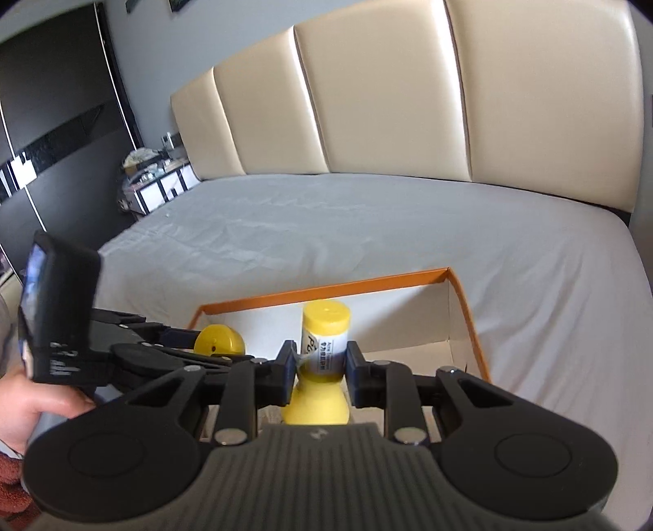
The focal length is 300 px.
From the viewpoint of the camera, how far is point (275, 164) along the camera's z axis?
112.0cm

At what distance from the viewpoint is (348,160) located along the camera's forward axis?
35.80 inches

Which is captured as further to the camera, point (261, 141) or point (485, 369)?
point (261, 141)

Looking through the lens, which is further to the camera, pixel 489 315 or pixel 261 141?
pixel 261 141

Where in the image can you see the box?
[465,313]

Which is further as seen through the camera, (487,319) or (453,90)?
(453,90)

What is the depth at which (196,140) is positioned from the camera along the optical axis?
132.9 cm

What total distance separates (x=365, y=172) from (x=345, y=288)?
67.8cm

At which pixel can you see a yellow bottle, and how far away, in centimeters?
(325,347), 12.1 centimeters

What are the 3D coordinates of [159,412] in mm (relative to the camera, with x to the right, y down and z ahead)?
(-39, 32, 60)

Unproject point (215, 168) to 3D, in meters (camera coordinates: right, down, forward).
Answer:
(-0.525, -0.527, 1.378)

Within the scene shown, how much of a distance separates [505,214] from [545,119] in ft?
0.833

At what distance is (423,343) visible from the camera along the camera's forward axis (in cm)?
35.6

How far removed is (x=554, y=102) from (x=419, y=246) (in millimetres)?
466

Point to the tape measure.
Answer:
(220, 339)

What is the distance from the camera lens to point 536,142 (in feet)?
1.722

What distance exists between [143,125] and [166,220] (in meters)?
1.283

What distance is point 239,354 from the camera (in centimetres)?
24.1

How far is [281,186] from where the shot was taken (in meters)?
1.019

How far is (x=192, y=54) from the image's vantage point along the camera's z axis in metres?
1.107
